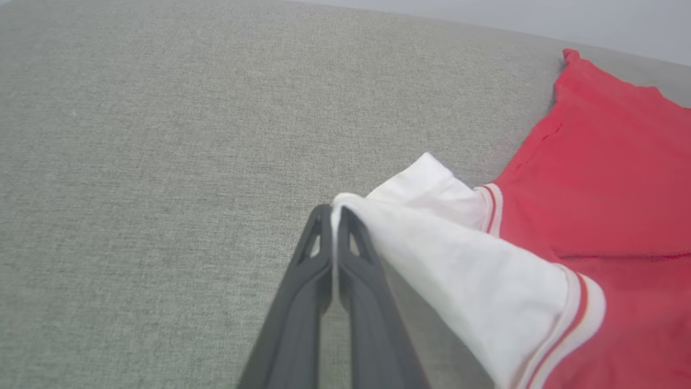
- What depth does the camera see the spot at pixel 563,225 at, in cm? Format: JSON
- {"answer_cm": 19.5}
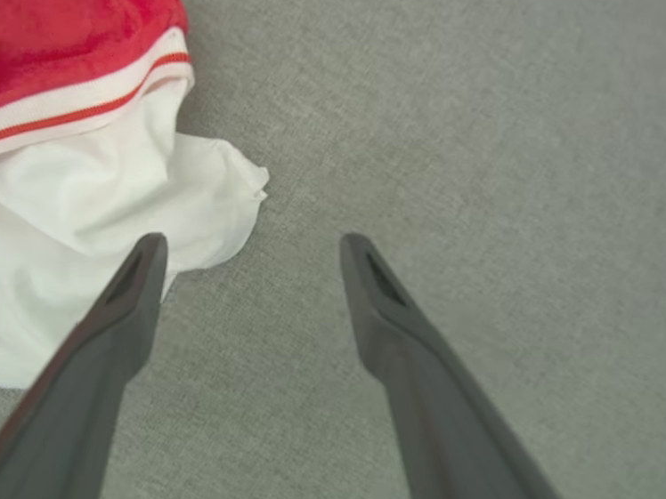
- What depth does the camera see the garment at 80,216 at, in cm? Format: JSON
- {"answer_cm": 12.6}
